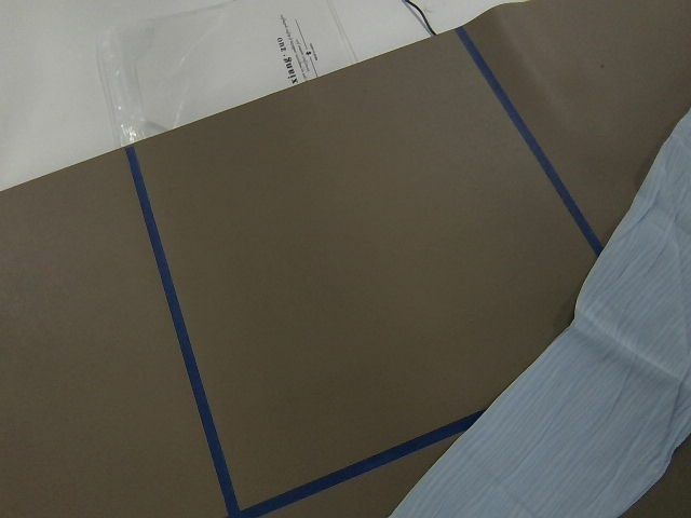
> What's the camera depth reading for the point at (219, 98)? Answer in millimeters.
The range from the camera to the point at (219, 98) is 565 mm.
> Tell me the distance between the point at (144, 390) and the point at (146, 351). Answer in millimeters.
The point at (144, 390) and the point at (146, 351) sit about 35 mm from each other.
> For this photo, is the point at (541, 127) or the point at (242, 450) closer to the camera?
Between the point at (242, 450) and the point at (541, 127), the nearer to the camera turns out to be the point at (242, 450).
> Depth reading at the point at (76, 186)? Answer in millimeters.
In this image, the depth of the point at (76, 186) is roughly 521 mm.
